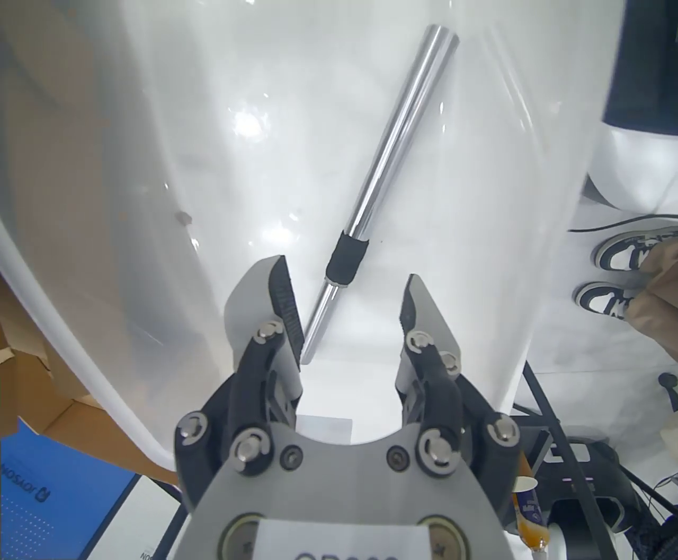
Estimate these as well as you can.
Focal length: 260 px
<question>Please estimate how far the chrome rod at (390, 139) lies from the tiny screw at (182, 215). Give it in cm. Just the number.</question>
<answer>14.6</answer>
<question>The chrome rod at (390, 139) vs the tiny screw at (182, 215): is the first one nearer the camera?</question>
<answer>Yep.</answer>
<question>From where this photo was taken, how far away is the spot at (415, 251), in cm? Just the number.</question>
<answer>16.8</answer>
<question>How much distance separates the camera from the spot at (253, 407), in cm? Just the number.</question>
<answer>7.0</answer>
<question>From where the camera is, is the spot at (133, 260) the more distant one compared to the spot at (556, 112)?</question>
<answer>Yep.</answer>
